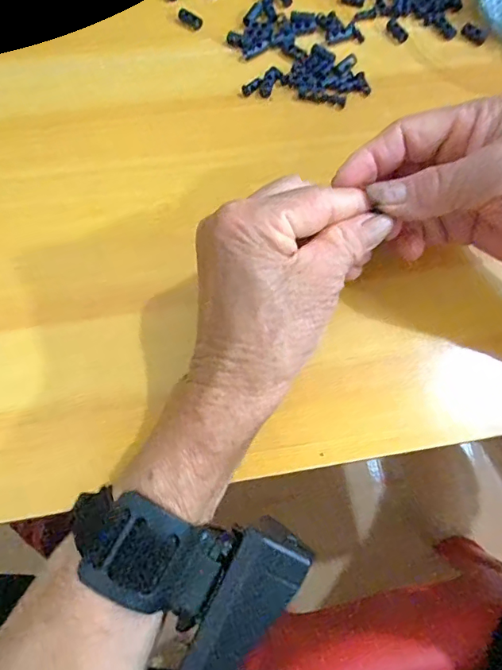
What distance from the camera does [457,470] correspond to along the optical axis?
0.707m

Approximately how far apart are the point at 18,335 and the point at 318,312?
0.563 ft

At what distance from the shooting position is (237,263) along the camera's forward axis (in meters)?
0.199

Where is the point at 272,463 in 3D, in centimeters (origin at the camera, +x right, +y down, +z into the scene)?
(1.1, 6.6, 24.1)

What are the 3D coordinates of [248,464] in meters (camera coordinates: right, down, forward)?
(-0.001, 0.065, 0.238)

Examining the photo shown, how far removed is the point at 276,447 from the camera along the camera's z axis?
245 millimetres

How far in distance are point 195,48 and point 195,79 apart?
2.7 centimetres

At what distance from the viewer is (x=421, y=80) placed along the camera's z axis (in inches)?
13.38

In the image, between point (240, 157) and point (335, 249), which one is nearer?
point (335, 249)

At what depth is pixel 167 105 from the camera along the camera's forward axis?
0.332 meters

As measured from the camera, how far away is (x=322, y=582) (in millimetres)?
678

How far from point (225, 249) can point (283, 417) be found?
100 millimetres

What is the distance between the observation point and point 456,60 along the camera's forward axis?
344 mm

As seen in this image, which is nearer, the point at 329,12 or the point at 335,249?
the point at 335,249

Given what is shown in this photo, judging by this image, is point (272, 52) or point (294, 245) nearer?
point (294, 245)

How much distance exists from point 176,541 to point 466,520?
2.087 feet

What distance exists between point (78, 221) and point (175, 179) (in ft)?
0.222

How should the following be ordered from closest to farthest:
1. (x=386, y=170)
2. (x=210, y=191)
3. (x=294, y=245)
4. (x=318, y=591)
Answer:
(x=294, y=245) < (x=386, y=170) < (x=210, y=191) < (x=318, y=591)

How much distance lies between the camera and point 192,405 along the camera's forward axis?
0.195m

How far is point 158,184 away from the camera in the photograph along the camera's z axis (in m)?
0.306

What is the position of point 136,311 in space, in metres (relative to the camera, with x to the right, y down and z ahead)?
(-0.066, -0.014, 0.272)

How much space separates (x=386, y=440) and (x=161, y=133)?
0.247 meters

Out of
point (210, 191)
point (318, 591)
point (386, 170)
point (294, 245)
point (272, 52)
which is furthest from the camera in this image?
point (318, 591)
